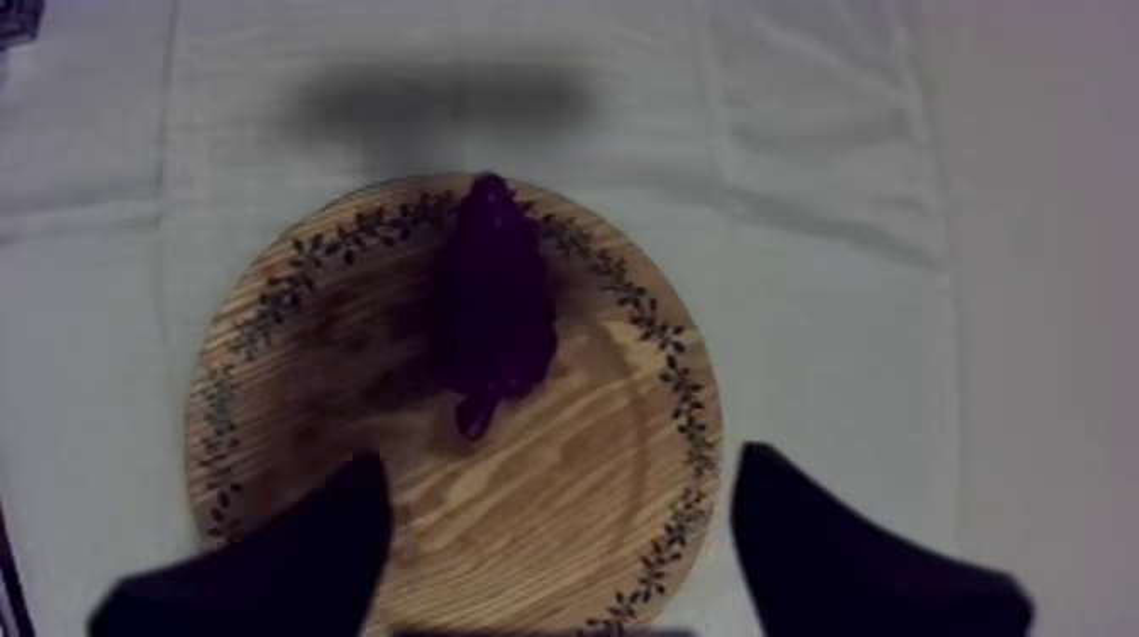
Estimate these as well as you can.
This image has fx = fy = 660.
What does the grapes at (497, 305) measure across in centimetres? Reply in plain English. The grapes at (497, 305): about 6 cm.
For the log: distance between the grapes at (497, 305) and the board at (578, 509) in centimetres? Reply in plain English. Looks like 13 cm.
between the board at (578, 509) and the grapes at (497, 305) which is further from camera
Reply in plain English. The board sits farther back.
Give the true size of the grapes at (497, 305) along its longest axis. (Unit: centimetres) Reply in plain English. That's around 11 cm.
